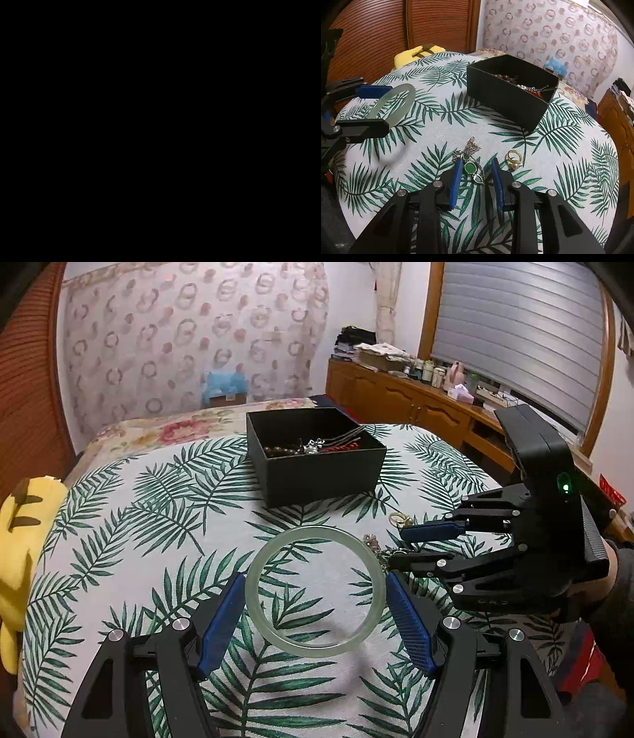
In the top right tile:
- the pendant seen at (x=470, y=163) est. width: 1.3cm
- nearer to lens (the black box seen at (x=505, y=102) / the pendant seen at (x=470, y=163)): the pendant
